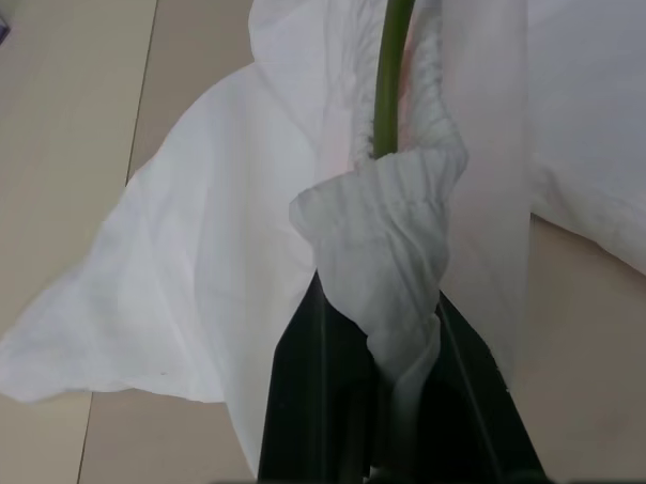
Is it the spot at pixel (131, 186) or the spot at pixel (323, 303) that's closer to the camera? spot at pixel (323, 303)
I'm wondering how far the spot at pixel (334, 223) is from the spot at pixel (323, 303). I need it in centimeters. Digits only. 1.3
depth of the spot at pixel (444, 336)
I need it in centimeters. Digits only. 6.2
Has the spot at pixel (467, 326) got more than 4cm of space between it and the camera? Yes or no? Yes
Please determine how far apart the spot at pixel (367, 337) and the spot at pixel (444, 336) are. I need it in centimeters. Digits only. 1.1
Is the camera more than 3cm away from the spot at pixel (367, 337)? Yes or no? Yes
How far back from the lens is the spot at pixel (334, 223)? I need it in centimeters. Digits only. 6.1
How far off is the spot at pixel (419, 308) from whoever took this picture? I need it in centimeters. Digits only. 6.1
